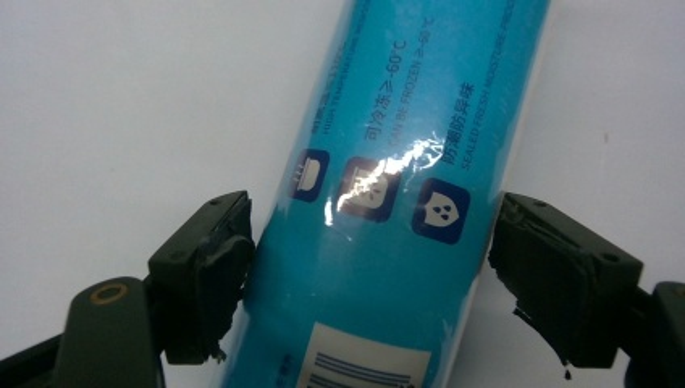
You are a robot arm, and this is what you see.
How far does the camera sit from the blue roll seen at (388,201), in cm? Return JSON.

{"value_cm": 6.9}

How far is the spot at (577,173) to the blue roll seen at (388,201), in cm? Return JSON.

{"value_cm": 8.5}

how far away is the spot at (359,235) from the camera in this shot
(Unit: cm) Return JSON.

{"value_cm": 7.0}

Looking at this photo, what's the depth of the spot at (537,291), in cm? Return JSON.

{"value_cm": 7.6}

